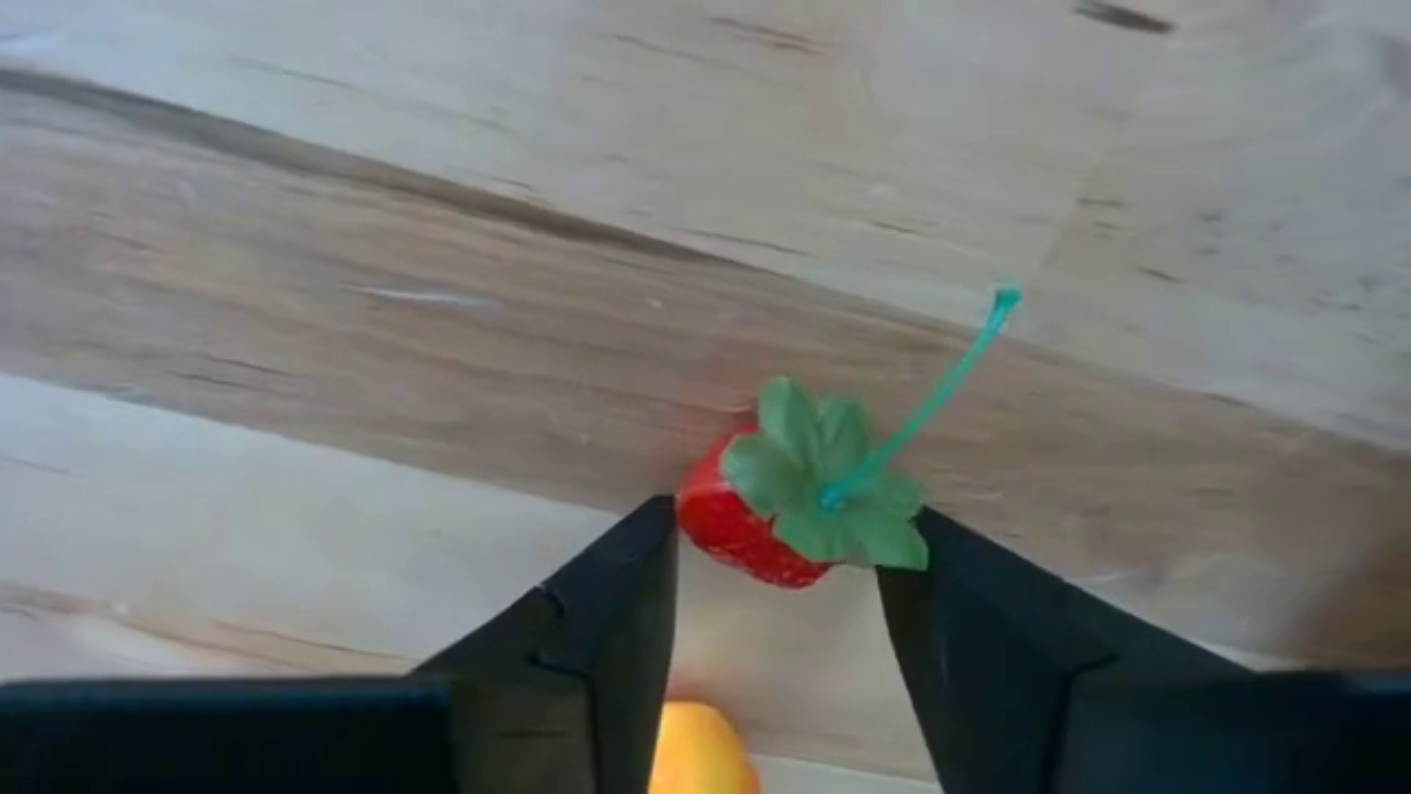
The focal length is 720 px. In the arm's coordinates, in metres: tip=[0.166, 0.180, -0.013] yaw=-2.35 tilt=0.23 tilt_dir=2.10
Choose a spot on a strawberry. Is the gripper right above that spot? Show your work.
Strawberry: pixel (761, 514)
Spot straight below the gripper: (788, 517)
Offset right in the picture ≈ -0.005 m
Offset up in the picture ≈ 0.016 m
Picture right, in the arm's axes = (cos(yaw), sin(yaw)) = (cos(-2.35), sin(-2.35)) = (-0.703, -0.711)
Picture up, in the arm's axes = (-sin(yaw), cos(yaw)) = (0.711, -0.703)
Move = offset right × picture right + offset up × picture up = -0.005 × (-0.703, -0.711) + 0.016 × (0.711, -0.703) = (0.015, -0.008) m
Goal = tip + move = (0.166, 0.180) + (0.015, -0.008) = (0.181, 0.172) m
Distance to move = √(0.015² + (-0.008)²) = 0.017 m
Lined up (within 0.02 m)? 0.017 < 0.02, so yes
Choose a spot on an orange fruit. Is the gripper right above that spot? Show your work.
Orange fruit: pixel (693, 757)
Spot straight below the gripper: (788, 517)
Offset right in the picture ≈ -0.014 m
Offset up in the picture ≈ -0.039 m
Picture right, in the arm's axes = (cos(yaw), sin(yaw)) = (cos(-2.35), sin(-2.35)) = (-0.703, -0.711)
Picture up, in the arm's axes = (-sin(yaw), cos(yaw)) = (0.711, -0.703)
Move = offset right × picture right + offset up × picture up = -0.014 × (-0.703, -0.711) + (-0.039) × (0.711, -0.703) = (-0.018, 0.037) m
Goal = tip + move = (0.166, 0.180) + (-0.018, 0.037) = (0.148, 0.217) m
Distance to move = √((-0.018)² + 0.037²) = 0.041 m
Lined up (within 0.02 m)? 0.041 ≥ 0.02, so no
